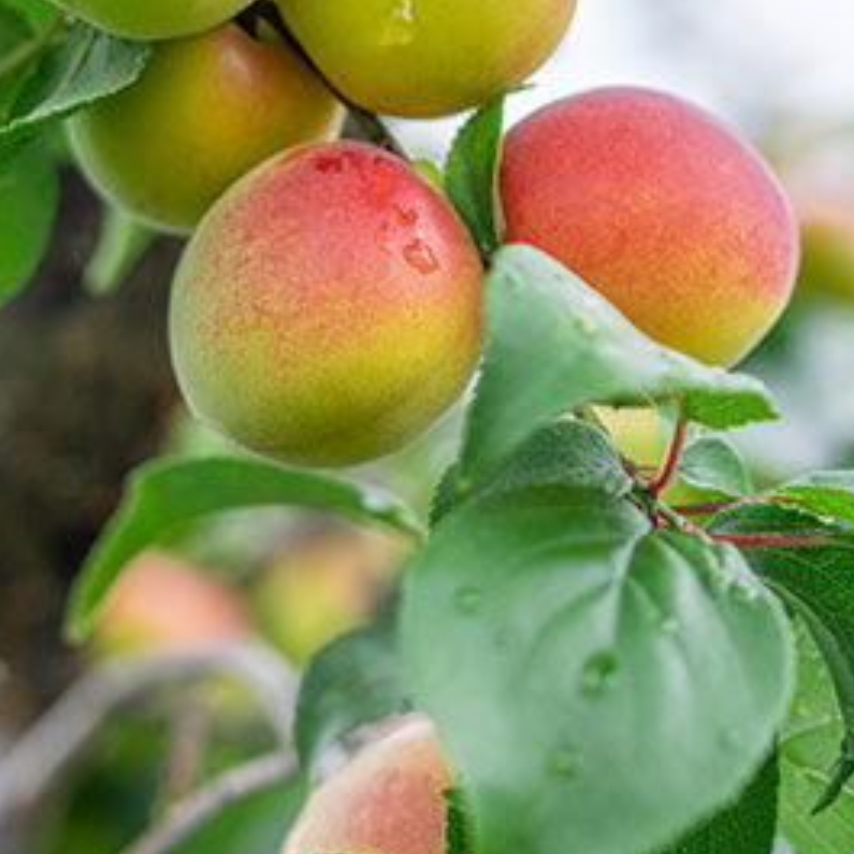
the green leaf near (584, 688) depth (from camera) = 14.0 inches
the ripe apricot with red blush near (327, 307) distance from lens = 16.0 inches
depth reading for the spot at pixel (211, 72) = 17.3 inches
